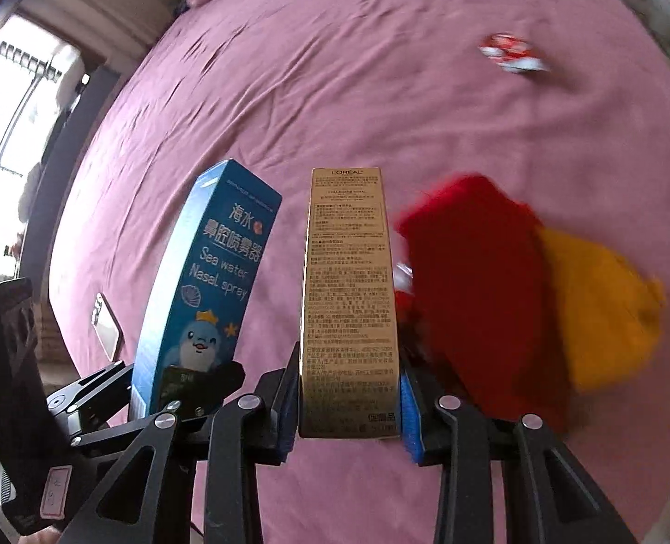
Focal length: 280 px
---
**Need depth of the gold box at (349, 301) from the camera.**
~10.8 centimeters

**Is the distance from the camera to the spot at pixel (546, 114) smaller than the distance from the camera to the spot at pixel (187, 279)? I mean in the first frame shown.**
nope

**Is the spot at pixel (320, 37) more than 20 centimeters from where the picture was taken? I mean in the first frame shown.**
yep

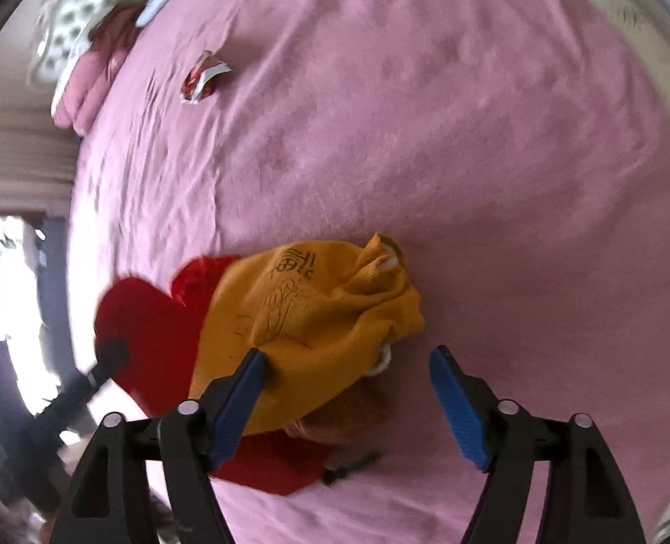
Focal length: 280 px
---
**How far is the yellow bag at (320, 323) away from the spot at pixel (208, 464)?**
~7.6 centimeters

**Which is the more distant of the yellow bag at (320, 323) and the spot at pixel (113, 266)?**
the spot at pixel (113, 266)

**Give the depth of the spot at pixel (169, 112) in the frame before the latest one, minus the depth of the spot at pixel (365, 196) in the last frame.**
32.8 centimeters

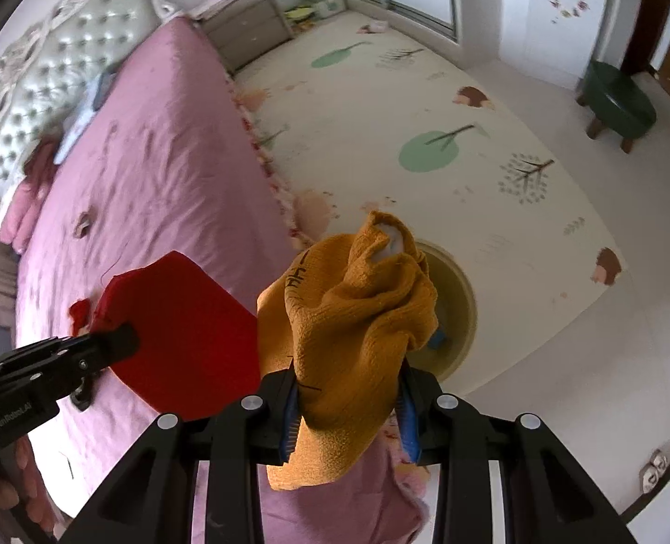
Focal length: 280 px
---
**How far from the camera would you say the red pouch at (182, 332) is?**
~14.8 centimeters

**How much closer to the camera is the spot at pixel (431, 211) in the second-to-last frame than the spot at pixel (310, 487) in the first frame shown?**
8.3 centimeters

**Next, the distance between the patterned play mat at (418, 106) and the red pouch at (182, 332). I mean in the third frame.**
~105.5 centimeters

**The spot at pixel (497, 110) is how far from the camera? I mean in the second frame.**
~11.9 centimeters

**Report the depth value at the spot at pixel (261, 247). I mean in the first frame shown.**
~16.5 centimeters

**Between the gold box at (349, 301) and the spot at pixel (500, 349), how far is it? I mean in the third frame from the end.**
~10.9 centimeters

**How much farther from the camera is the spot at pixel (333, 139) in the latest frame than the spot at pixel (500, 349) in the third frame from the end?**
80.0 centimeters

